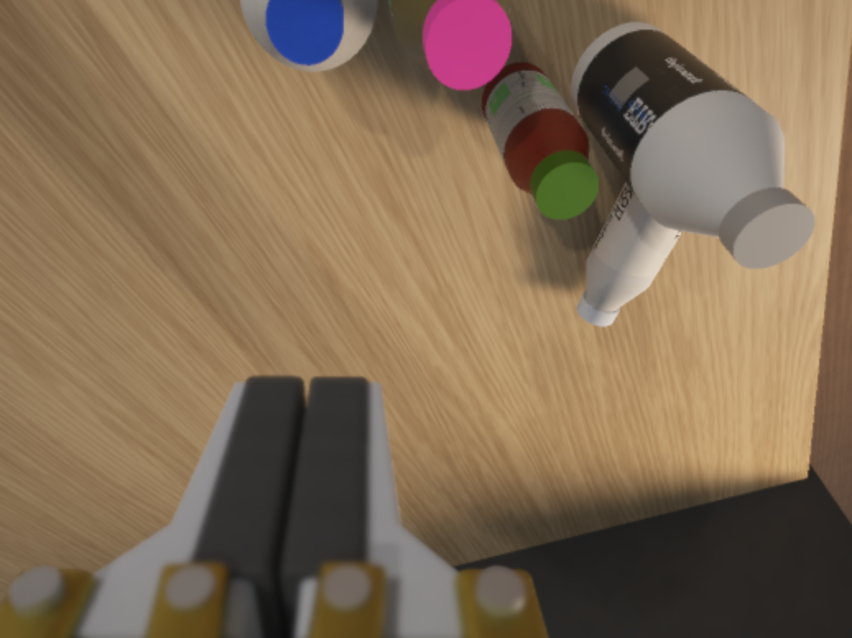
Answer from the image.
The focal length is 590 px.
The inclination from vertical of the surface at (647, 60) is 0°.
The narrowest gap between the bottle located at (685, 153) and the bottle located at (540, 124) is 13 millimeters.
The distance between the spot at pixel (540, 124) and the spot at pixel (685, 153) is 71 millimeters.
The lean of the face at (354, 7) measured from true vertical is 34°.
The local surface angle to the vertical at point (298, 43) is 90°.
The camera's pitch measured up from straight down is 40°.
